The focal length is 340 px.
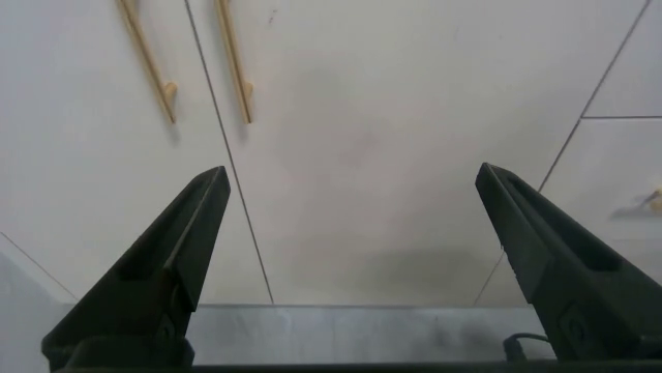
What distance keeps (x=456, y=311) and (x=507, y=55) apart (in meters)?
0.66

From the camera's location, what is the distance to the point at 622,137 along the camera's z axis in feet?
1.22

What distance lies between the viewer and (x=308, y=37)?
0.30m

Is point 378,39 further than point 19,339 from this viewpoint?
No

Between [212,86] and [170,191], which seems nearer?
[212,86]

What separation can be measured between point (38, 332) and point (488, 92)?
2.863 ft

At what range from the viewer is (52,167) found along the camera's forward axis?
41.7 cm

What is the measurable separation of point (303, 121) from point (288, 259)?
273 mm

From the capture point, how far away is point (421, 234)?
50.1 cm

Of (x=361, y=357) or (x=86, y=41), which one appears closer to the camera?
(x=86, y=41)

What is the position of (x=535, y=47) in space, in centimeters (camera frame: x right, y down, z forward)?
(19.0, -13.2, 30.2)

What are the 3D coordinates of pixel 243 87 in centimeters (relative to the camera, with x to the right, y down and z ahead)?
(-8.4, -10.2, 33.1)

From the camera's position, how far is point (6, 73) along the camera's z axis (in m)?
0.33

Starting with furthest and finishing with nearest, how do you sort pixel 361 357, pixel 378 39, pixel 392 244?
1. pixel 361 357
2. pixel 392 244
3. pixel 378 39

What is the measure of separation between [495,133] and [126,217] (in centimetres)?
50.5

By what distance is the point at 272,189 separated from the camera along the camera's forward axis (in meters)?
0.44

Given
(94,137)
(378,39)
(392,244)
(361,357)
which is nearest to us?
(378,39)

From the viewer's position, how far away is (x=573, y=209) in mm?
462

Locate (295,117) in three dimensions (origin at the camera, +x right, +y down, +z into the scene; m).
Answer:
(-0.036, -0.079, 0.360)

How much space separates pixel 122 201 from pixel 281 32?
33.2cm

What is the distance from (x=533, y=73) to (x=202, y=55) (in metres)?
0.32

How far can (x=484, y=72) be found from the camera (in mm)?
320

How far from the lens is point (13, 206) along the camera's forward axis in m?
0.47
